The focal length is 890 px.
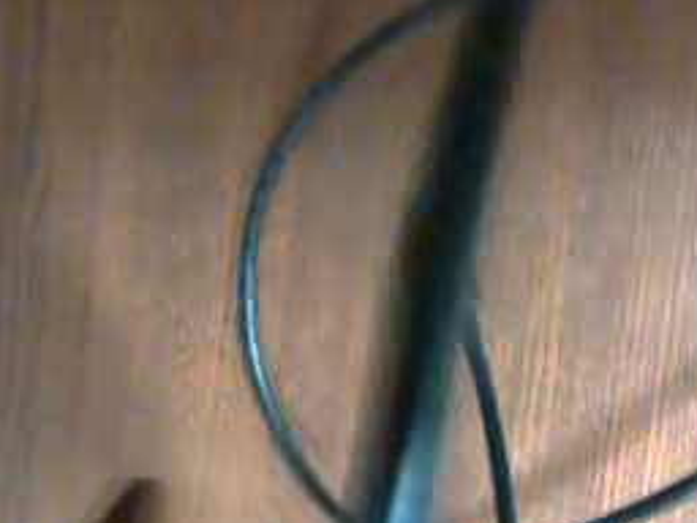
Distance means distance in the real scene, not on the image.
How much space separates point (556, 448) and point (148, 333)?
0.491 feet

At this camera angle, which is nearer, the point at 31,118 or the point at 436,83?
the point at 436,83

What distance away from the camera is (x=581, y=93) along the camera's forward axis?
274mm

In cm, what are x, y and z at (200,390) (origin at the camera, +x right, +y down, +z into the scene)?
(-5.6, 4.8, 32.7)

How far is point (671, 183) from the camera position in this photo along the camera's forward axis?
270 millimetres

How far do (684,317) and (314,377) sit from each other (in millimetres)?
120

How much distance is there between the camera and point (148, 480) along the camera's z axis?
33.9 centimetres

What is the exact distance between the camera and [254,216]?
31.1 centimetres

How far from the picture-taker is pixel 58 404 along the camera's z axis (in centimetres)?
34.7

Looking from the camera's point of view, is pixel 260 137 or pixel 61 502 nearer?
pixel 260 137

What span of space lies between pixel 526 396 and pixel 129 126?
0.17m

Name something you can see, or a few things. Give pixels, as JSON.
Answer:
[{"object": "blurred cord", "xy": [464, 197]}]

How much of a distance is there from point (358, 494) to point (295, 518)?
2.7cm

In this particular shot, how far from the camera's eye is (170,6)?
1.018 feet

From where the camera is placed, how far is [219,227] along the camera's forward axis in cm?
31.6

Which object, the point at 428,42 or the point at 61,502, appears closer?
the point at 428,42

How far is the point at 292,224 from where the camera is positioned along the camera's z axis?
30.8cm

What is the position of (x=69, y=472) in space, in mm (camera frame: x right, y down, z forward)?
(-112, 85, 349)
